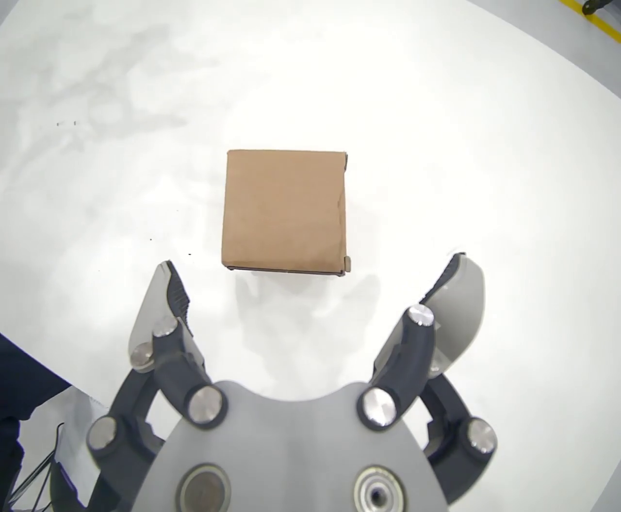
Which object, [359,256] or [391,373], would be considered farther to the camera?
[359,256]

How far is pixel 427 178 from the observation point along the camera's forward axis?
0.785 feet

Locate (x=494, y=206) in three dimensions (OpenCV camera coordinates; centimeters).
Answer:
(21.2, -4.2, 23.6)

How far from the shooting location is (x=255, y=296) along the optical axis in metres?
0.23

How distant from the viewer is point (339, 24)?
25.0cm

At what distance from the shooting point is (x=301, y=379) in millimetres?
228

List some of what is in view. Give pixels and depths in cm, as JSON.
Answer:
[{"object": "carton", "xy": [285, 211], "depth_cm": 15.6}, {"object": "table", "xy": [437, 145], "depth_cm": 24.1}]

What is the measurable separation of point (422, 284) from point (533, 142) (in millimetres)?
216

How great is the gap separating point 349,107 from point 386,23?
121 mm

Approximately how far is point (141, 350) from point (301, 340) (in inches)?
6.73

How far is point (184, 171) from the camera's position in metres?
0.24

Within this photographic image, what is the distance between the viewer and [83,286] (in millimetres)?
233

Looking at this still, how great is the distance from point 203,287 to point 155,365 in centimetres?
17.2

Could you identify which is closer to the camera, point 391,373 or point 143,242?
point 391,373

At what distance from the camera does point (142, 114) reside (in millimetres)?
242

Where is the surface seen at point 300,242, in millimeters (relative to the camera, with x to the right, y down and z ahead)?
(0, -2, 153)

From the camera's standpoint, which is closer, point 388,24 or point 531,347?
point 531,347

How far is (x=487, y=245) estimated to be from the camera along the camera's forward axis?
0.23 m
